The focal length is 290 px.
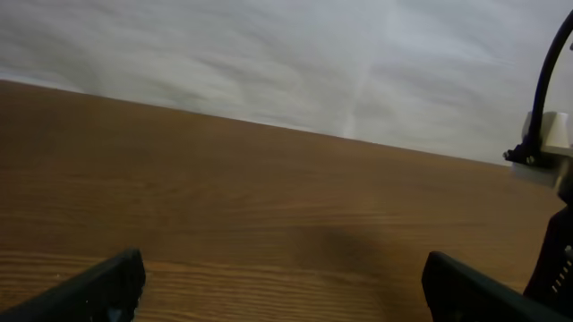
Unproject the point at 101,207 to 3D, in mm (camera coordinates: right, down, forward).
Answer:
(-205, 53, 331)

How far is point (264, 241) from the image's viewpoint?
0.34 m

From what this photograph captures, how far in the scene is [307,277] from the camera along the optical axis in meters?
0.31

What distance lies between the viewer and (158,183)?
39.1 cm

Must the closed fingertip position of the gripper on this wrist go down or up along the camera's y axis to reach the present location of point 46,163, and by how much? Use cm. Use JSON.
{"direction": "up", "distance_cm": 3.4}

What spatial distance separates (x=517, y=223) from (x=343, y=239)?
37.9 centimetres

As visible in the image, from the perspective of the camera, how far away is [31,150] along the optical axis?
1.271 ft

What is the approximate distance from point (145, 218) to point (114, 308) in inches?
10.60

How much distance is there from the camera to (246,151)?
520 mm

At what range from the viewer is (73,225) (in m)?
0.30

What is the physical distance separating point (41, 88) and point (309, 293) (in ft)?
2.00

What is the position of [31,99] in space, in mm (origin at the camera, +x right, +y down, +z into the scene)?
(-435, -109, 503)

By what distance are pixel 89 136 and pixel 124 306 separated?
0.45 m

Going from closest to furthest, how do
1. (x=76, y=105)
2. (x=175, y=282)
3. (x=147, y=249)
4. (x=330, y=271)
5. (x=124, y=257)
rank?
(x=124, y=257)
(x=175, y=282)
(x=147, y=249)
(x=330, y=271)
(x=76, y=105)

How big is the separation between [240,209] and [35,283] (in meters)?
0.21

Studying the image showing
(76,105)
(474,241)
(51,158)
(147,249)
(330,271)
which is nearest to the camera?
(147,249)

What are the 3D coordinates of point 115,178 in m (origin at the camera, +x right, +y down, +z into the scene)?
(-0.217, 0.022, 0.380)

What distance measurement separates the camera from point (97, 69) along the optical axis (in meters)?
0.55

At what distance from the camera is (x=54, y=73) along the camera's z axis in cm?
54.4

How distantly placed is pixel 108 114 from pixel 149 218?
0.938ft

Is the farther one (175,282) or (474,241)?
(474,241)

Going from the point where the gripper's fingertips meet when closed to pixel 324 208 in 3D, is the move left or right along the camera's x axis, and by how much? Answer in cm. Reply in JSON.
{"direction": "right", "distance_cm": 6.5}

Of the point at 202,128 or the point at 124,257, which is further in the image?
the point at 202,128

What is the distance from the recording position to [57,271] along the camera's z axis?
0.26m

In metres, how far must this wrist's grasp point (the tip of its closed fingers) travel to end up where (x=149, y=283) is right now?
0.22

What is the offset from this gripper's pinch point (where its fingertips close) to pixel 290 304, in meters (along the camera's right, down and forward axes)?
(0.010, 0.103, 0.184)
